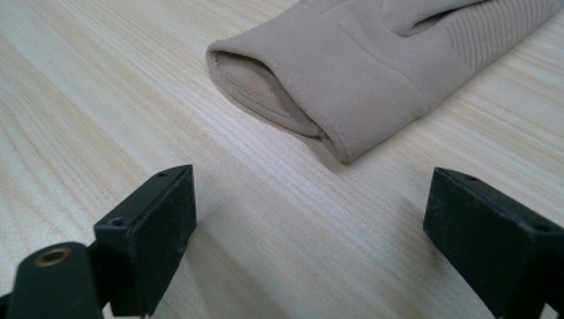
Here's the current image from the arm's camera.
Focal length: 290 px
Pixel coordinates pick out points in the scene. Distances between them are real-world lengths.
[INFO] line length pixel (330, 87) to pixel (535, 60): 0.111 meters
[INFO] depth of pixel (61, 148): 0.121 meters
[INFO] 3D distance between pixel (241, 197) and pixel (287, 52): 0.069 meters
